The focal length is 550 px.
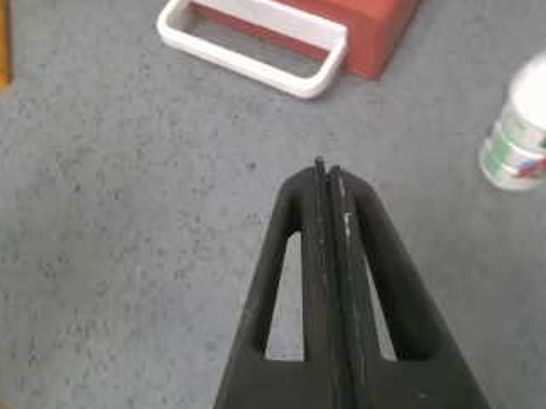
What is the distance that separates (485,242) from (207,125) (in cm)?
23.3

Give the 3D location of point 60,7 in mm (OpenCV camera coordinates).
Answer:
(-200, -185, 520)

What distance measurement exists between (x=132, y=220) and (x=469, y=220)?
25.1cm

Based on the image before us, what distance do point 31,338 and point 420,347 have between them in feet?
1.236

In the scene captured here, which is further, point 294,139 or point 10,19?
point 10,19

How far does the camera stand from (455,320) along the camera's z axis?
0.367 metres

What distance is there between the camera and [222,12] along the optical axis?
46.9 centimetres

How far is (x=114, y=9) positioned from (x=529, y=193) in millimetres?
393

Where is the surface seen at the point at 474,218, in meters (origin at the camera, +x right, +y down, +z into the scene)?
(0.145, 0.010, 0.393)

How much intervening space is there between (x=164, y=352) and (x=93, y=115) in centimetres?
21.2

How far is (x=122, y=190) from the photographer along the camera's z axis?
436 mm

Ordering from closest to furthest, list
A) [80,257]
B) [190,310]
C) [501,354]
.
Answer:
[501,354] < [190,310] < [80,257]

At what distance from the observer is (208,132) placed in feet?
1.468

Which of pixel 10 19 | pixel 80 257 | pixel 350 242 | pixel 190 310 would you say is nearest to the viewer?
pixel 350 242

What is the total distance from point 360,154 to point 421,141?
4.8 cm

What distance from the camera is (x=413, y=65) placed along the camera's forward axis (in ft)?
1.478

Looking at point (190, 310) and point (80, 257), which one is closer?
point (190, 310)

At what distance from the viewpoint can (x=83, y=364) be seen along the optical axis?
386 millimetres

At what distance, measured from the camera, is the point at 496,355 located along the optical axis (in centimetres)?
35.5

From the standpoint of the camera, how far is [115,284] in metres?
0.406

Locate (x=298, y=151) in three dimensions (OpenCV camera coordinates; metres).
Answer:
(0.020, -0.042, 0.432)

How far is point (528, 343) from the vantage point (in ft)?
1.167
